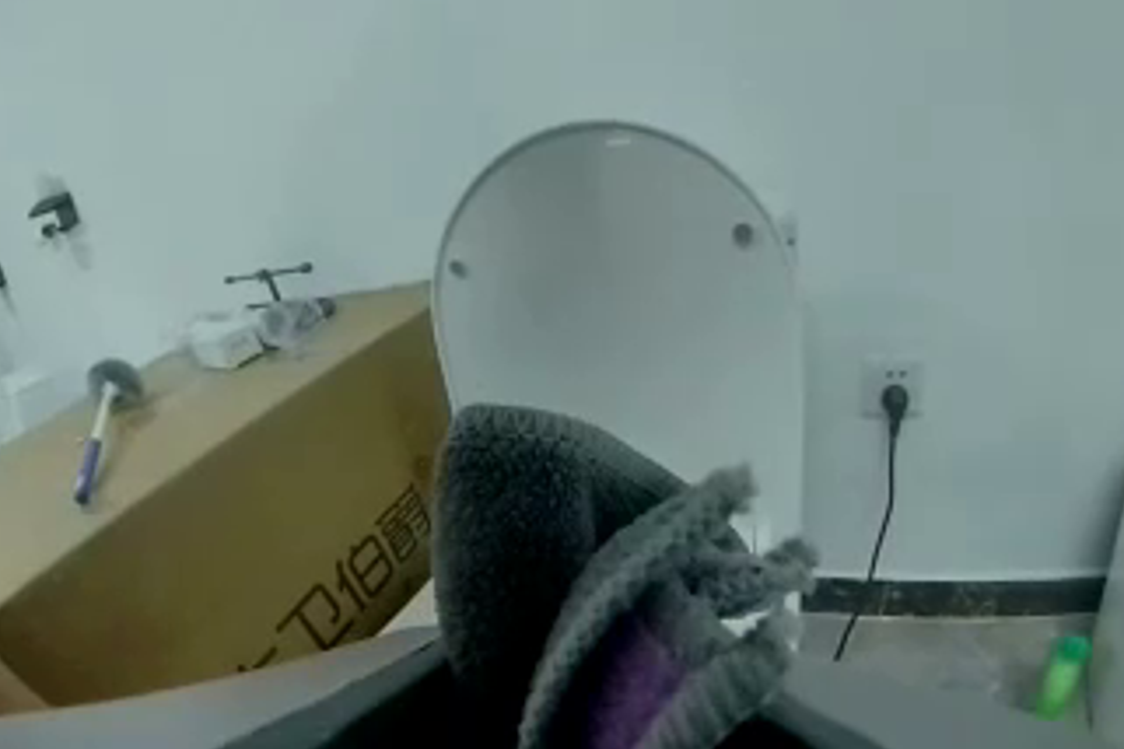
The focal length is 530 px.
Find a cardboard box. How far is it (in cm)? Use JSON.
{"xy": [253, 530], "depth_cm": 44.3}
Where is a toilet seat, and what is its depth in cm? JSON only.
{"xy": [611, 274], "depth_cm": 46.0}
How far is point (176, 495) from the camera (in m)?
0.38
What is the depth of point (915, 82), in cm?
46.8
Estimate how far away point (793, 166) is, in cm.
55.7
